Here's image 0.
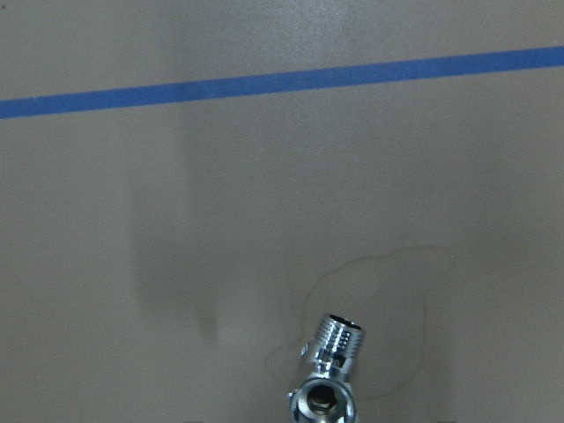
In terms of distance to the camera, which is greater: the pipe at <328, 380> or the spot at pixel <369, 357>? the spot at pixel <369, 357>
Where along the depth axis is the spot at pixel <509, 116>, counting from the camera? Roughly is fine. 205mm
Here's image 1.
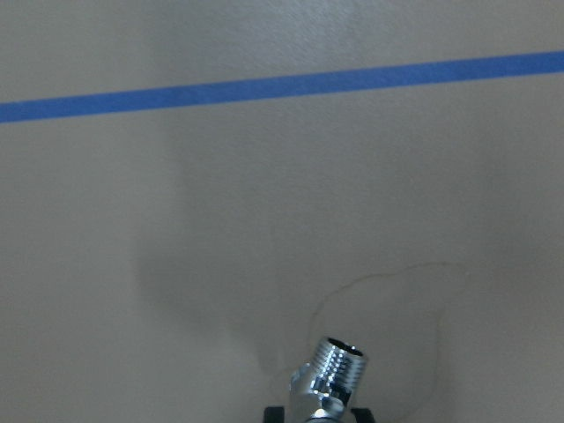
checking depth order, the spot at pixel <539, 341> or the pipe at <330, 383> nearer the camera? the pipe at <330, 383>
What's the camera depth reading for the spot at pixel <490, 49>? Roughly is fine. 189mm
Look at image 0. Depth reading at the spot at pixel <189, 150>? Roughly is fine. 216mm
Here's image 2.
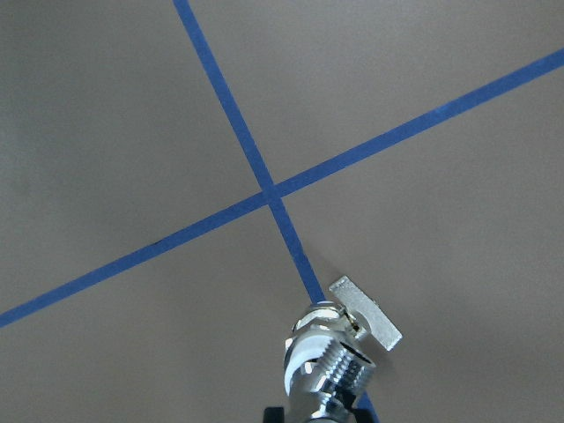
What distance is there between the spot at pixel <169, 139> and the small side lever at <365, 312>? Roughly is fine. 187mm
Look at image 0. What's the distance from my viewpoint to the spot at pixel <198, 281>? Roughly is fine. 214mm
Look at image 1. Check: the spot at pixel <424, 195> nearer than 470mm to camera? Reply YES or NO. YES
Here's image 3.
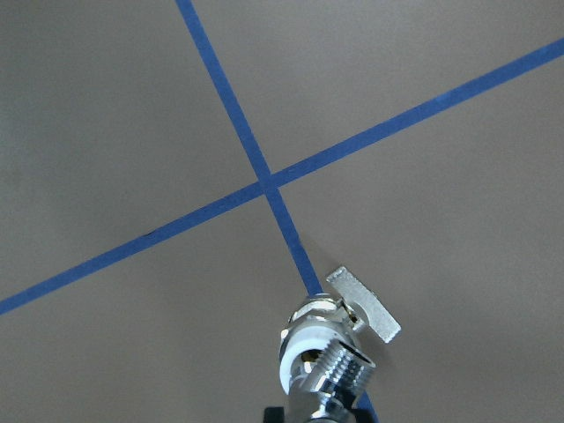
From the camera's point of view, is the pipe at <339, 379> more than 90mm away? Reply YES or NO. YES
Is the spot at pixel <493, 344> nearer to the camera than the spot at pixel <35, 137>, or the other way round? the spot at pixel <493, 344>
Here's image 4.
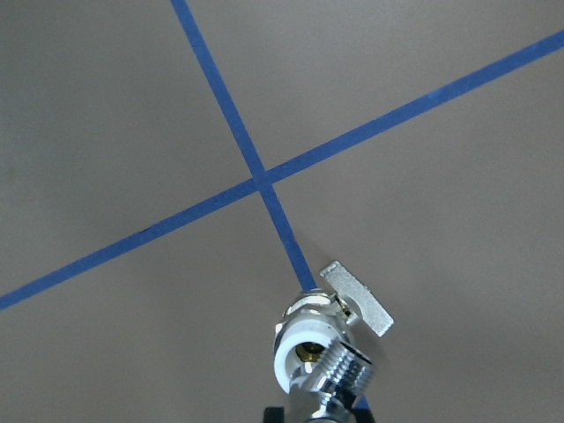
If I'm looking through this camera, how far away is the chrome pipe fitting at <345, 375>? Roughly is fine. 151mm
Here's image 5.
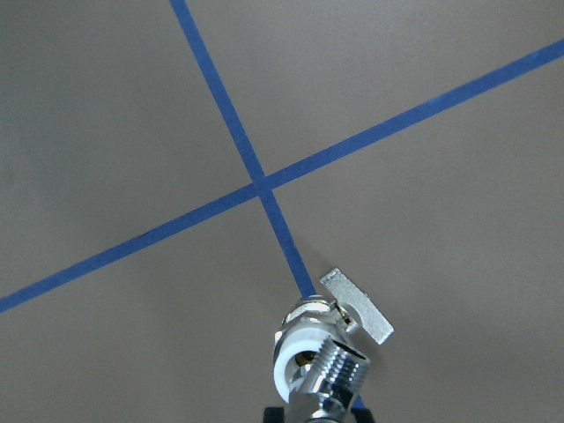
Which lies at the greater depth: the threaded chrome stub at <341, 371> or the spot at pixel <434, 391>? the spot at pixel <434, 391>
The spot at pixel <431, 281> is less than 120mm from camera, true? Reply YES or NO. NO
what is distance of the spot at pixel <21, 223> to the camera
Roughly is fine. 313mm
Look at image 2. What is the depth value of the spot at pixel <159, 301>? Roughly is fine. 307mm
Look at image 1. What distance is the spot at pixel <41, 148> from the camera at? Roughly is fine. 200mm
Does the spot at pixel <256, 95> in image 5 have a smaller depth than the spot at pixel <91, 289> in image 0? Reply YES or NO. NO
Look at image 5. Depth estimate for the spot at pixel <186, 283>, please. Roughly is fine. 294mm
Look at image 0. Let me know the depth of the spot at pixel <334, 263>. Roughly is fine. 209mm
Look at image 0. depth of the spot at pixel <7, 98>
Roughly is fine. 224mm
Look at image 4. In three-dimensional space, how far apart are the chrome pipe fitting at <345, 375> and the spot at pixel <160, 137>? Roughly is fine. 216mm
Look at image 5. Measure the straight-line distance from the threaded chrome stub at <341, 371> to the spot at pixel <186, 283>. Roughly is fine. 167mm
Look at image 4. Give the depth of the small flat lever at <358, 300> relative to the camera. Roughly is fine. 225mm
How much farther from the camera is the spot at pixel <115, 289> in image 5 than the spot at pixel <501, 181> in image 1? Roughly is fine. 115mm
